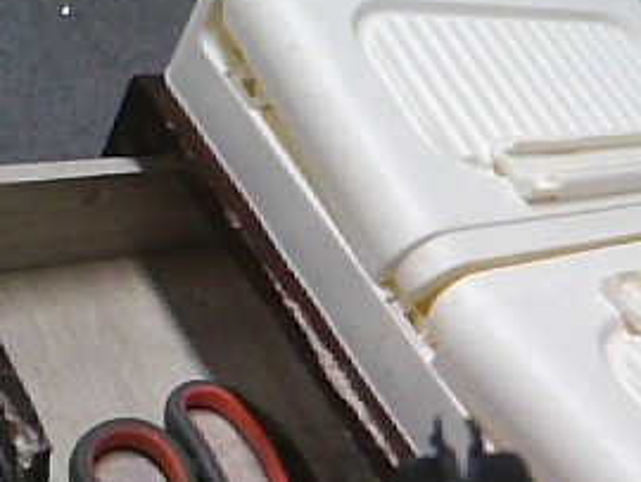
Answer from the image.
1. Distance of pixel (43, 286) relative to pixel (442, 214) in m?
0.184 m
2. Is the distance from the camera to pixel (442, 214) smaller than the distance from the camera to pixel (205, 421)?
yes
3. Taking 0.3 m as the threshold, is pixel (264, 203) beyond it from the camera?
yes
